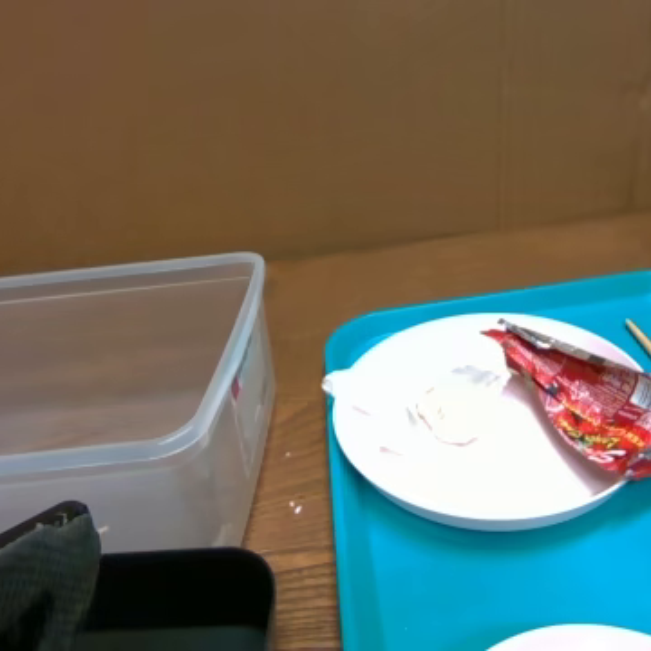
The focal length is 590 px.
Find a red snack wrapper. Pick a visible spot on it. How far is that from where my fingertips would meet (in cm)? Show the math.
Where the fingertips would meet: at (376, 534), depth ≈ 9.5 cm
Red snack wrapper: at (626, 415), depth ≈ 30.9 cm
Forward = object depth - fingertip depth = 30.9 - 9.5 = 21.4 cm
Right of the fingertips ≈ 13.0 cm
Down from the fingertips ≈ 1.3 cm
Distance = sqrt(forward^2 + right^2 + down^2) = sqrt(21.4^2 + 13.0^2 + 1.3^2) = 25.1 cm
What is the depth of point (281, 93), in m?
0.54
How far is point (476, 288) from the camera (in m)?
0.52
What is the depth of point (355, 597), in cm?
26.4
